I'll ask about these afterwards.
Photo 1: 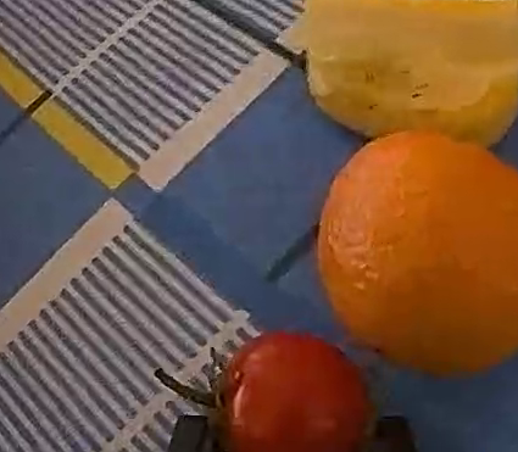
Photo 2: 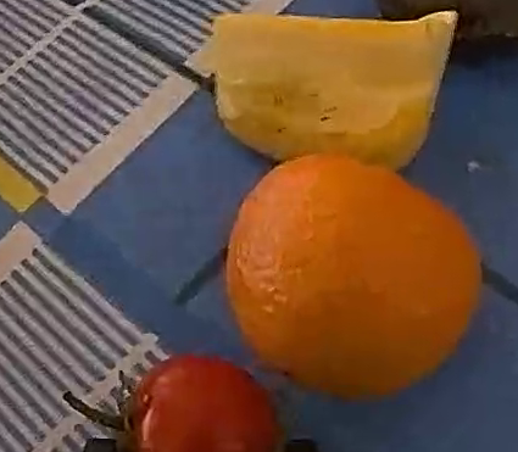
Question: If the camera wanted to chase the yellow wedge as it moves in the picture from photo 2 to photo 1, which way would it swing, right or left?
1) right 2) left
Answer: 1

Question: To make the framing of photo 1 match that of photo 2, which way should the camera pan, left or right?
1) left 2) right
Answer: 2

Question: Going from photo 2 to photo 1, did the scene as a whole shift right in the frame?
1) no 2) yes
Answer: 2

